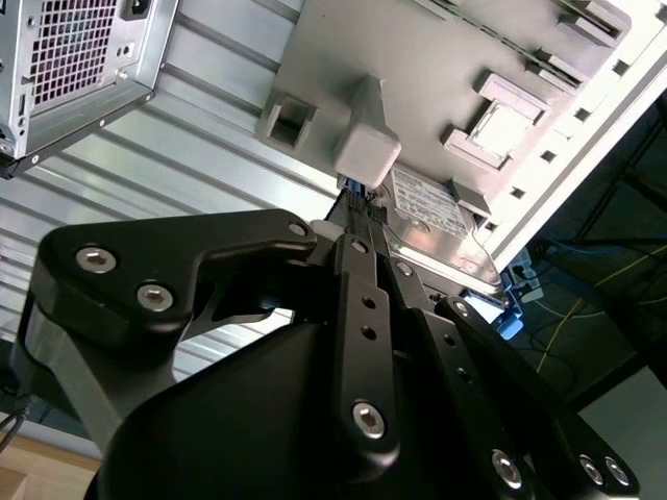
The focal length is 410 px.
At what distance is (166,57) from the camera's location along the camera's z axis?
0.326m

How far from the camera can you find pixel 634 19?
0.294 meters

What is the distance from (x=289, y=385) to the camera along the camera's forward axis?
0.239 ft

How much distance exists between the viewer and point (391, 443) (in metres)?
0.063

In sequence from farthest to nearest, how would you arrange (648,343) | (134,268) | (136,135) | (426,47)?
(648,343) → (136,135) → (426,47) → (134,268)

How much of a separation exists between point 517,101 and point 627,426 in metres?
1.726

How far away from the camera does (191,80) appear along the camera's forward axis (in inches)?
13.22

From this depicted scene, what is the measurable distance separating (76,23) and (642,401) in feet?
6.312

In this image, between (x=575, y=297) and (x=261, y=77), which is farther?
(x=575, y=297)

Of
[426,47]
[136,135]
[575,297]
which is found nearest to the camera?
[426,47]

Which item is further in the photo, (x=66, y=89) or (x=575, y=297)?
(x=575, y=297)

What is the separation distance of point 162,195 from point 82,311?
35.6cm

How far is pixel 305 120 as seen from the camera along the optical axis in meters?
0.307

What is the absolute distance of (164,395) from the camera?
61 millimetres

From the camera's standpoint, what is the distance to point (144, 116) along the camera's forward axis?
354 mm

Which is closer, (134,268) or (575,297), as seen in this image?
(134,268)

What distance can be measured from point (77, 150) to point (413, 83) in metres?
0.304

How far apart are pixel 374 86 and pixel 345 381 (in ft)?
0.865

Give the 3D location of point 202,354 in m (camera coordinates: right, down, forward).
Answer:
(-0.162, 0.134, 0.516)

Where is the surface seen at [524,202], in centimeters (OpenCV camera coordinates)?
(17.8, -4.2, 37.8)

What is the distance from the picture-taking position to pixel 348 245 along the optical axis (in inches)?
4.89

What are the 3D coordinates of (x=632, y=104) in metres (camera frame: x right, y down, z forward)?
(0.240, -0.114, 0.325)

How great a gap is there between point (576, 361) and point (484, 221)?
1.580 m
